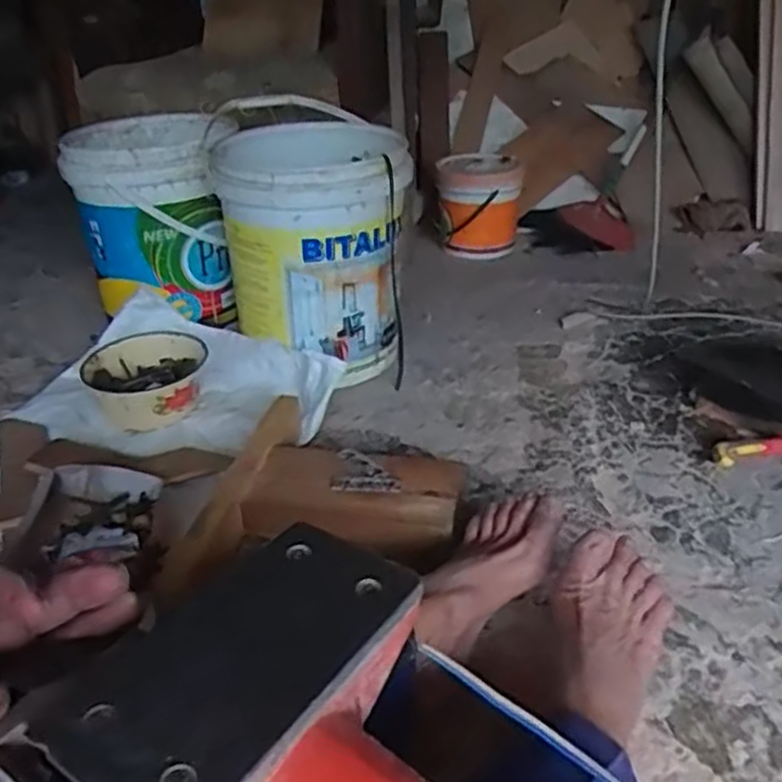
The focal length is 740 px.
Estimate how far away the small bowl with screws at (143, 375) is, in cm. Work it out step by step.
Opposite edges: (79, 367), (203, 367)
Real span ≈ 19.1 cm
Span in the image = 203 - 79 = 124 px
Distance = focal length · real span / span in the image = 740 · 19.1 / 124 = 114.0 cm
